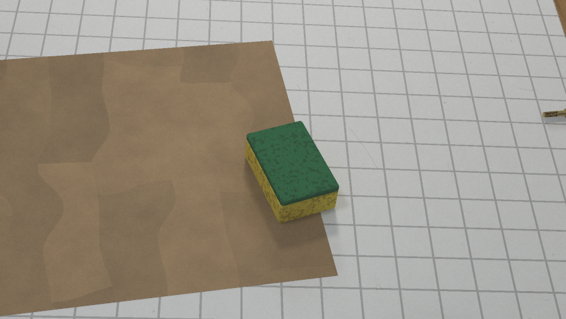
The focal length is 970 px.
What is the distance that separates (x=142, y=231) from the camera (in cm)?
85.0

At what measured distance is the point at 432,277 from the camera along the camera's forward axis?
0.84 metres

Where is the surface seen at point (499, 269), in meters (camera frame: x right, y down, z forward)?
(0.192, 0.097, 0.855)

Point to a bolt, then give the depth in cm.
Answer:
(554,113), 98.2 cm

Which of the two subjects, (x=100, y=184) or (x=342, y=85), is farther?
(x=342, y=85)

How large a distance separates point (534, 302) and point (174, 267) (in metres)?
0.31

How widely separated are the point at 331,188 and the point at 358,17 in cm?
27.9

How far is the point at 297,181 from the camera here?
2.825 ft

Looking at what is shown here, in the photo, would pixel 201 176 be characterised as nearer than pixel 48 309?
No

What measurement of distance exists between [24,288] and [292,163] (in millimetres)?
257

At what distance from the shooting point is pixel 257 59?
1009mm

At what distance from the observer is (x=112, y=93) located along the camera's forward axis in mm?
958

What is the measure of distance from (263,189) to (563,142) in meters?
0.31

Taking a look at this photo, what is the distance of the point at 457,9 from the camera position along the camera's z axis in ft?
3.58

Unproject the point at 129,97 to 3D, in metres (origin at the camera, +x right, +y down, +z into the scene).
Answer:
(-0.152, -0.062, 0.957)

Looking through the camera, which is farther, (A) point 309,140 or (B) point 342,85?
(B) point 342,85

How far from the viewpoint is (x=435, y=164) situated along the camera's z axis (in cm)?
93.2

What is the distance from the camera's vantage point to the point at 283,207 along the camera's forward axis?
0.85 meters

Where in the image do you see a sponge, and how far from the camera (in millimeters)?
[291,171], 868 millimeters
